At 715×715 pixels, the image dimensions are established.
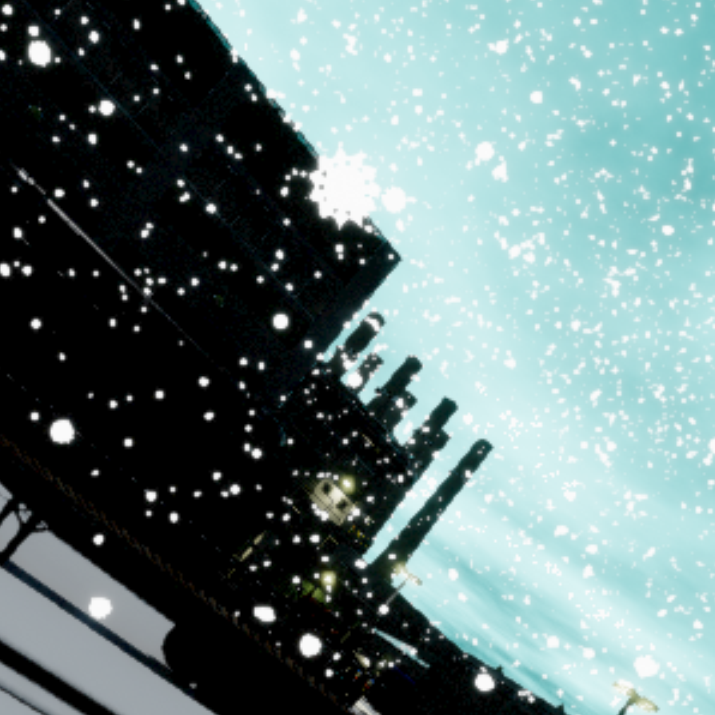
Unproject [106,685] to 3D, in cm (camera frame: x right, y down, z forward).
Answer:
(-270, 351, 751)

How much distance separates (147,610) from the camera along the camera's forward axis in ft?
53.7

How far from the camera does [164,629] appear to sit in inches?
635

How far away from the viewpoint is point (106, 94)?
25.6 metres

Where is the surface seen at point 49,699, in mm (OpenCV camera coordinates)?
(-2843, 3130, 6326)

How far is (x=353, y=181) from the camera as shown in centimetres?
191

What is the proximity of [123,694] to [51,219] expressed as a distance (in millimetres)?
18623

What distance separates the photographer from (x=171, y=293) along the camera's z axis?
87.9 ft

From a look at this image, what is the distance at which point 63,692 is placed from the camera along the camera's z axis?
21.5ft

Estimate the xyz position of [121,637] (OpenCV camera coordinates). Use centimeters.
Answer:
(-438, 515, 1309)

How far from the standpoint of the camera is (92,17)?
25.4 meters

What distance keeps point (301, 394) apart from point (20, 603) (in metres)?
39.1

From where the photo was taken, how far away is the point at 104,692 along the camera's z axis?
7012 mm

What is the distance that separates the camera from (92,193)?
25377 mm

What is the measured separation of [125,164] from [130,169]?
20 centimetres
